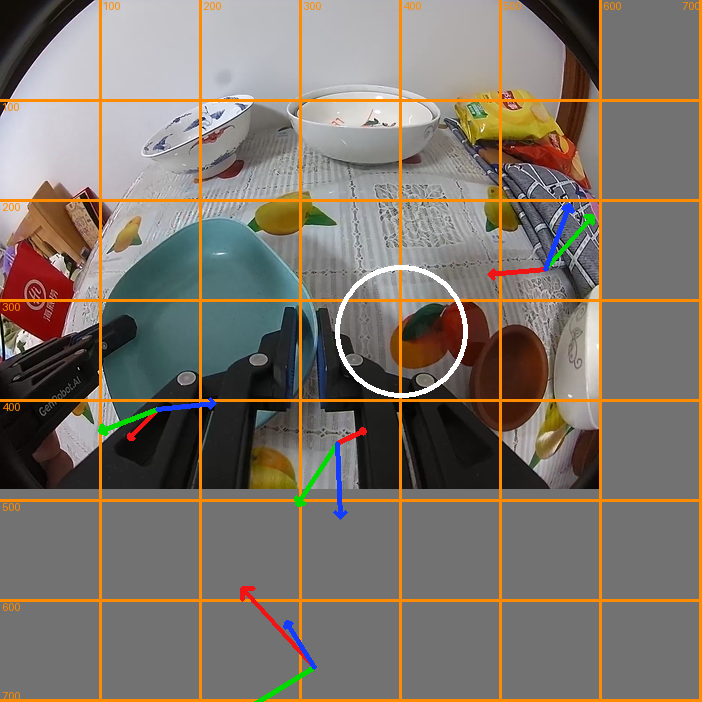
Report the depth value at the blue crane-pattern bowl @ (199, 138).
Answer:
218 mm
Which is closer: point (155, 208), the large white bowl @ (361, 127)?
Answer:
the large white bowl @ (361, 127)
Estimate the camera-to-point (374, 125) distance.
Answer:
301 mm
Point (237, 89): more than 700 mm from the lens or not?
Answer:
no
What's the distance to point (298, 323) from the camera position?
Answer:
117 mm
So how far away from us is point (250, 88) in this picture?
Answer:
312 mm
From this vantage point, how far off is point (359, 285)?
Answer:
174 mm
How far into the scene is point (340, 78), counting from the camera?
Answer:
294 mm
